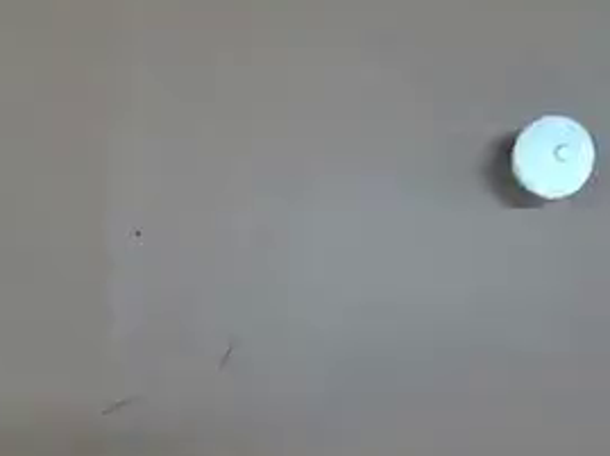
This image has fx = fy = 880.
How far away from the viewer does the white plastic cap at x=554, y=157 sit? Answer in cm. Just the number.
56.1
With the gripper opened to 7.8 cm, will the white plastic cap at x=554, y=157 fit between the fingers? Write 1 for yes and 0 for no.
1
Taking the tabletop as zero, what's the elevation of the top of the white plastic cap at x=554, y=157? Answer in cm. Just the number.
2.9
